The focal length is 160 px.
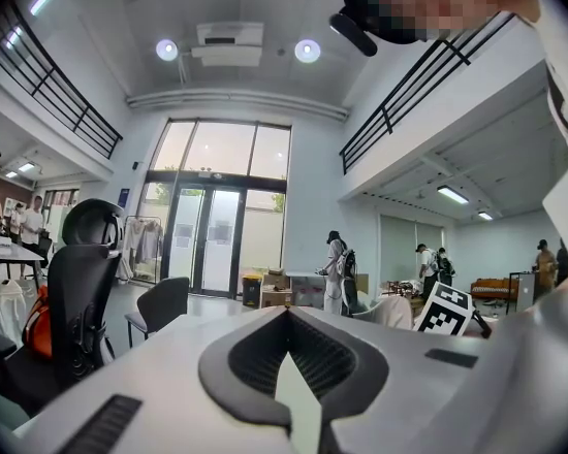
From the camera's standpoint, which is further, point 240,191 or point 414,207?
point 414,207

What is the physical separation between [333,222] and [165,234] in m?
3.660

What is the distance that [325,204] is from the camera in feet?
11.153

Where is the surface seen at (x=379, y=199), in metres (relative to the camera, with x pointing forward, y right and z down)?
(3.641, 2.460, -0.718)

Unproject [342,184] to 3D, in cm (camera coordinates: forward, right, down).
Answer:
(330.2, 129.5, -96.1)

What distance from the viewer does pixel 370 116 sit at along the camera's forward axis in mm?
2597

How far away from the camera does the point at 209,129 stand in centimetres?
358.1

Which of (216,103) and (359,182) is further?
(216,103)

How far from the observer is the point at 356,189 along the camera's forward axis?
2.833 m

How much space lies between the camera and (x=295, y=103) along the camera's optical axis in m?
3.350

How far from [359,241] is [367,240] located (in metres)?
0.212

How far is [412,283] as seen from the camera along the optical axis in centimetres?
337.8

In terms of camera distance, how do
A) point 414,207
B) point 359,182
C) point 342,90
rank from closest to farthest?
point 359,182, point 342,90, point 414,207

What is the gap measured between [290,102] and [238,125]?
150.0cm

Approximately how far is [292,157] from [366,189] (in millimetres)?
1802

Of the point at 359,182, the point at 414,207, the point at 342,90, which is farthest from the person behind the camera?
the point at 414,207

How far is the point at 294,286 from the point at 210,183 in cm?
283.5

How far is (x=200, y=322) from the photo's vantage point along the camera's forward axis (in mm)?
509

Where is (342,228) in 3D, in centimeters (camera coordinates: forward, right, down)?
(336.7, 130.3, 3.2)

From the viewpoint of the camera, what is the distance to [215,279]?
3.043 meters

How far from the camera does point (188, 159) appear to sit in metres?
3.358

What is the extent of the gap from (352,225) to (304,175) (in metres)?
1.590

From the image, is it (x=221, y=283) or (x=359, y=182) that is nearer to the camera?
(x=359, y=182)
